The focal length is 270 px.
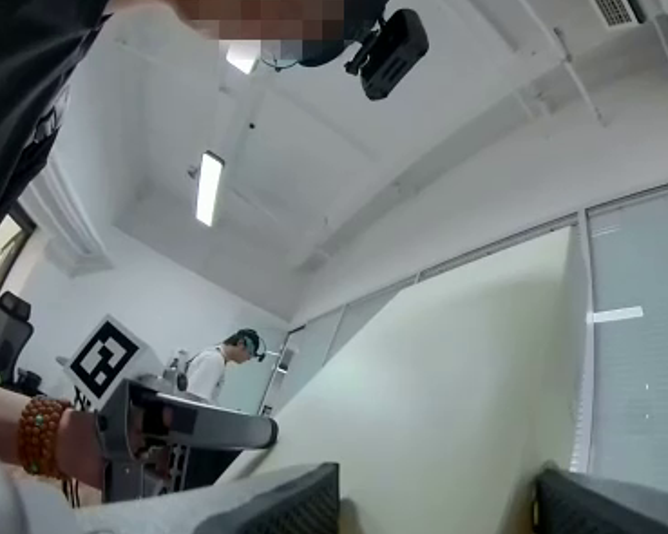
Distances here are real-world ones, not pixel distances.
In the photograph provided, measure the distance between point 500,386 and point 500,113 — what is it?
2.365 m

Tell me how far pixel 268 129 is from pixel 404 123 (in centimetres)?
129.8

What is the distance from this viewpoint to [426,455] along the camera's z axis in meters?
0.080

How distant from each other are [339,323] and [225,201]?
2.383 meters

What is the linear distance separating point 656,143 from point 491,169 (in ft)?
3.758

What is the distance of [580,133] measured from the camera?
3.955 ft

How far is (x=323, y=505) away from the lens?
72 mm

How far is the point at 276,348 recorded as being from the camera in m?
4.222

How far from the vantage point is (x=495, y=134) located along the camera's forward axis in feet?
6.288

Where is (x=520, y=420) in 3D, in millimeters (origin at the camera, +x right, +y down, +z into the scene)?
(61, 51, 68)

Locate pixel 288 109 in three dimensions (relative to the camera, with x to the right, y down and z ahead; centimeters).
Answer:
(-45.5, -139.8, 249.4)

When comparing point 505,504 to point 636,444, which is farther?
point 636,444

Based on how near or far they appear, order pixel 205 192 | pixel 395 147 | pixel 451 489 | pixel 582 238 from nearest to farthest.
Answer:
pixel 451 489 → pixel 582 238 → pixel 395 147 → pixel 205 192

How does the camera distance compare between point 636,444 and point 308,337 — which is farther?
point 308,337

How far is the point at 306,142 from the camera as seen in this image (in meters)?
2.739

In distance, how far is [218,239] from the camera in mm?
4443

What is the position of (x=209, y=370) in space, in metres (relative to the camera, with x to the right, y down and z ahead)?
(-0.877, 0.648, 1.816)

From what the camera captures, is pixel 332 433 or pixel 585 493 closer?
pixel 585 493

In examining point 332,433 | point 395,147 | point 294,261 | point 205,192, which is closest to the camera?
point 332,433

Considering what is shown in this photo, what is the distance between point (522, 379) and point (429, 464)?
49 mm

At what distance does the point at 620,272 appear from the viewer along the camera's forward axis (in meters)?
0.641

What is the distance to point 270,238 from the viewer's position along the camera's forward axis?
4340mm

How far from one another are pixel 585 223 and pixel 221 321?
4.333 meters
